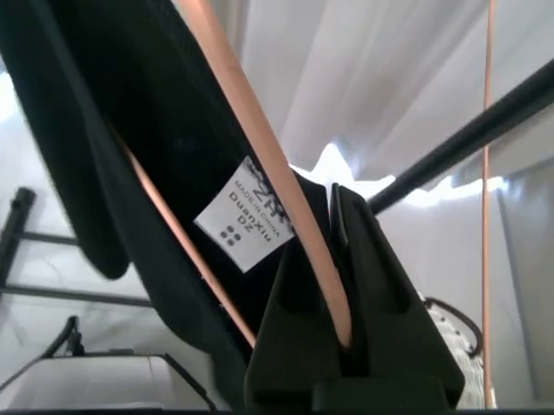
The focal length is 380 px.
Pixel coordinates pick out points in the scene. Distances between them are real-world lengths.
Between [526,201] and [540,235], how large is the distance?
14.4 centimetres

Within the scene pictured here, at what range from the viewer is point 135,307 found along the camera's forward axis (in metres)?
1.044

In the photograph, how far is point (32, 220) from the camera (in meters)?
1.055

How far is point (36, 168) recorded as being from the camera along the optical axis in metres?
1.093

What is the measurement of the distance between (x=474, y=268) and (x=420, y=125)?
0.623m

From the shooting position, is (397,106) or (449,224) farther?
(449,224)

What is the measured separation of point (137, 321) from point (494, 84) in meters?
1.090

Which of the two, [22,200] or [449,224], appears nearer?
[22,200]

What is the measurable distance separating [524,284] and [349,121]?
0.877m

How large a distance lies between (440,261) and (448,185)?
29.3 centimetres

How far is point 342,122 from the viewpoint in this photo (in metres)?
1.067

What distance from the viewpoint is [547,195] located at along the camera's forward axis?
124.1 centimetres

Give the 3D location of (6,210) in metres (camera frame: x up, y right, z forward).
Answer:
(-0.008, -0.735, 1.048)

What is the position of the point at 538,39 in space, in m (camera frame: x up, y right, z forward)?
(0.343, 0.533, 0.722)

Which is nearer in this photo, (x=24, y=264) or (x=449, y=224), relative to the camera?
(x=24, y=264)

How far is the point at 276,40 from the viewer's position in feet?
2.626

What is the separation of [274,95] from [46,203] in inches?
27.65

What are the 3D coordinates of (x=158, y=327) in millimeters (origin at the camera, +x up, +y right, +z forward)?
(-329, -321, 1037)

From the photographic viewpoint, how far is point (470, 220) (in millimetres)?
1361

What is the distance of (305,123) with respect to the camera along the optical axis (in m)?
1.071

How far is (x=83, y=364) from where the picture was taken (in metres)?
0.766
